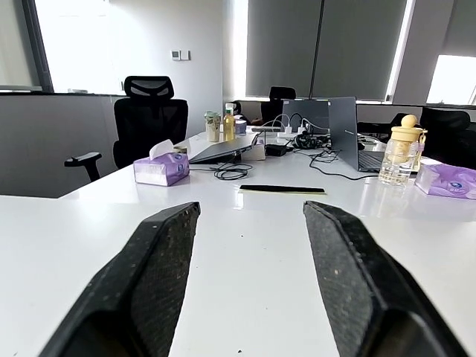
Could you tell me how long the purple tissue box located at (167, 169) is in the real world? A rough figure will do. Write numbers in words. Answer: one hundred forty-four millimetres
How far away from the viewer does the laptop located at (347, 132) sit? A rough figure will do. Write numbers in words. Answer: seven hundred eighty-one millimetres
How wide is the purple tissue box located at (167, 169) where the fingers would close on it? A rough figure will do. Write numbers in words. Answer: eighty-one millimetres
depth from camera for the bottle located at (404, 146)
A rough figure will do. Write numbers in words. Answer: five hundred ninety-eight millimetres
Calculate the distance from the purple tissue box located at (167, 169) to the bottle located at (404, 146). A rough figure will do. Write numbers in words. Answer: six hundred twenty-three millimetres
